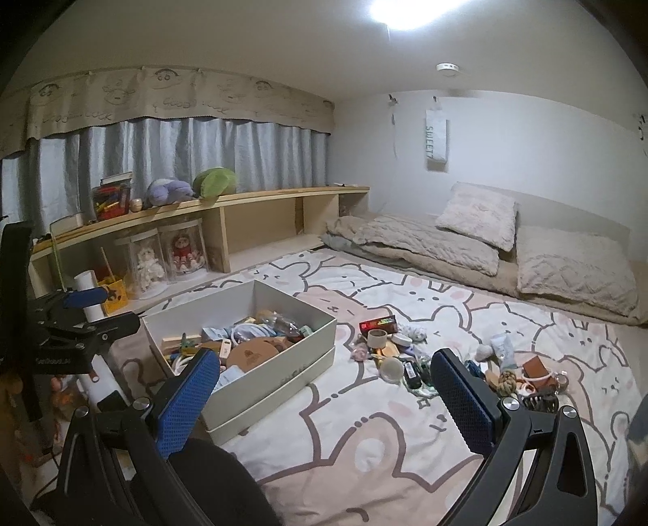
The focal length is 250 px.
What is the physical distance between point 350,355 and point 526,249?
93.5 centimetres

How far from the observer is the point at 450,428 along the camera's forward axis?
32.8 cm

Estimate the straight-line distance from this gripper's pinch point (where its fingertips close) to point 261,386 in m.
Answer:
0.27

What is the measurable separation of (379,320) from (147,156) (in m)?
1.02

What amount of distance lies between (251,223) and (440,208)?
102.9 cm

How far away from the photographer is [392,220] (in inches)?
44.20

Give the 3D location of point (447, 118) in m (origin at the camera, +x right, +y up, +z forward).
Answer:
(0.665, 0.887, 1.054)

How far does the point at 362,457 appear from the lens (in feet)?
0.97

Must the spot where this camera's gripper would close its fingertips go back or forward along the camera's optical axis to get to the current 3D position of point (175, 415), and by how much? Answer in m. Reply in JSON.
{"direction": "back", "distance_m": 0.062}

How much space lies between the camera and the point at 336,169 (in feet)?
5.28

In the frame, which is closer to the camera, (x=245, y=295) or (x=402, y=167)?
(x=245, y=295)

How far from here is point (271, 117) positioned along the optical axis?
1.13 m

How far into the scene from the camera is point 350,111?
139.3cm

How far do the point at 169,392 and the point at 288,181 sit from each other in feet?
4.80

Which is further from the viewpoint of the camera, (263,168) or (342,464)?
(263,168)

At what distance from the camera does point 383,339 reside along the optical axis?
528 millimetres

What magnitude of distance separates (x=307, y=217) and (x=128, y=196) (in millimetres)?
1034

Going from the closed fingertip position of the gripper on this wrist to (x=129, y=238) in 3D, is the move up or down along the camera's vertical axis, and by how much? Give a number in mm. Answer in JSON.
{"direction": "up", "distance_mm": 165}

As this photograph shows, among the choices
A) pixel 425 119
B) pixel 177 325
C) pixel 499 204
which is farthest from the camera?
pixel 425 119

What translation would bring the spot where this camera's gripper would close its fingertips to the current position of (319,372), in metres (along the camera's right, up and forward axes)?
(-0.015, -0.148, 0.344)

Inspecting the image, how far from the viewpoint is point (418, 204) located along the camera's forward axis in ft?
4.45

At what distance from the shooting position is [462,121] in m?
1.01

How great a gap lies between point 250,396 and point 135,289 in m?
0.62

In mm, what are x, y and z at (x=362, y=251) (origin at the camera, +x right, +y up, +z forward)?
(165, 130, 1145)

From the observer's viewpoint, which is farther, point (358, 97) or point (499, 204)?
point (358, 97)

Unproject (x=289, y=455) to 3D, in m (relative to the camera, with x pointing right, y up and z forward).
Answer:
(-0.054, -0.257, 0.299)

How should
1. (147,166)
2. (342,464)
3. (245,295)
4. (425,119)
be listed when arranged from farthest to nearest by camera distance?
(425,119) > (147,166) > (245,295) > (342,464)
